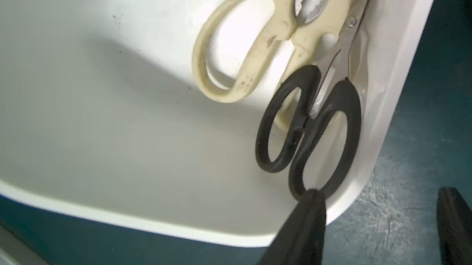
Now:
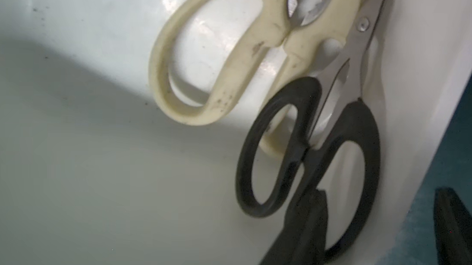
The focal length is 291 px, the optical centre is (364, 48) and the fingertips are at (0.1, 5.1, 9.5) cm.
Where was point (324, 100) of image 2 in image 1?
[321, 82]
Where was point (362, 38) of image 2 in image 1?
[350, 33]
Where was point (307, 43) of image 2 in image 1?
[309, 36]
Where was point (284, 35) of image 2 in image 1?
[292, 31]
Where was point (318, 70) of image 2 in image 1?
[318, 59]
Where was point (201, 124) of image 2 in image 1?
[229, 101]
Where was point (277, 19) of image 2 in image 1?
[286, 18]
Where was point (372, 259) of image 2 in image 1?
[359, 187]
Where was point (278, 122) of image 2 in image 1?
[289, 102]
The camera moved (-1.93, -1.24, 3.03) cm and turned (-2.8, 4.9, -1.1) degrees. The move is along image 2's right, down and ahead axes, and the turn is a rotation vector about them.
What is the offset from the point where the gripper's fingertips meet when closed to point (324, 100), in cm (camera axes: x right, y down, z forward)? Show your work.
In image 1: (321, 82)
Lens distortion: small
Without the rotation = (321, 82) rotated by (2.8, -4.9, 1.1) degrees = (295, 67)
Disparity in y = 67 - 100 = -33 px
Pixels from centre = 67 - 48 = 19 px
Depth = (focal length * move down - pixels from centre * move ahead) / disparity = (291 * (-1.24) - 19 * 3.03) / (-33) = (-360.84 - 57.57) / (-33) = -418.41 / (-33) = 12.7 cm
Right of the camera ≈ -1.8 cm
Down from the camera ≈ 2.1 cm
From the fingertips = (right, down, depth) - fingertips = (-1.8, 2.1, 12.7) - (0.1, 5.1, 9.5) = (-1.9, -3.0, 3.2) cm
Between the fingers? no
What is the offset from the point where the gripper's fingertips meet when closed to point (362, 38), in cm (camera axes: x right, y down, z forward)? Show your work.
In image 1: (350, 33)
Lens distortion: small
Without the rotation = (350, 33) rotated by (2.8, -4.9, 1.1) degrees = (325, 18)
Disparity in x = 325 - 362 = -37 px
Pixels from centre = 325 - 364 = -39 px
Depth = (focal length * move right - pixels from centre * move ahead) / disparity = (291 * (-1.93) - (-39) * 3.03) / (-37) = (-561.63 - (-118.17)) / (-37) = -443.46 / (-37) = 12.0 cm
Right of the camera = (x - centre x) * depth / focal length = (362 - 364) * 12.0 / 291 = -0.1 cm
Down from the camera = (y - centre y) * depth / focal length = (38 - 48) * 12.0 / 291 = -0.4 cm
From the fingertips = (right, down, depth) - fingertips = (-0.1, -0.4, 12.0) - (0.1, 5.1, 9.5) = (-0.2, -5.5, 2.5) cm
Between the fingers? no
